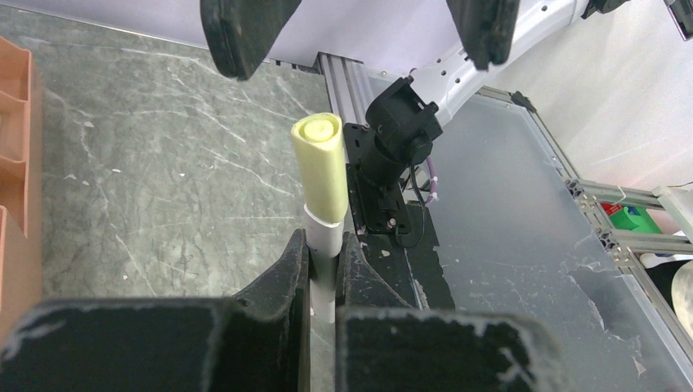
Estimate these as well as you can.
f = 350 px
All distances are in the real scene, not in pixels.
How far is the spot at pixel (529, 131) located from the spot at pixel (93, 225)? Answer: 83.6 centimeters
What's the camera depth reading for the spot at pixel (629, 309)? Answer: 56.9 centimeters
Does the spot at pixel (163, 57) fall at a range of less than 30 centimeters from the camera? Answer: No
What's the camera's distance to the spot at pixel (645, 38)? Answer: 104.9 centimeters
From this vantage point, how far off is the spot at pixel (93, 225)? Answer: 34.6 centimeters
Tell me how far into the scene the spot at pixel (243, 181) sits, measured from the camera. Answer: 44.2 centimeters
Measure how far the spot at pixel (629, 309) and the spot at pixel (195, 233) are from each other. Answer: 66.9 centimeters
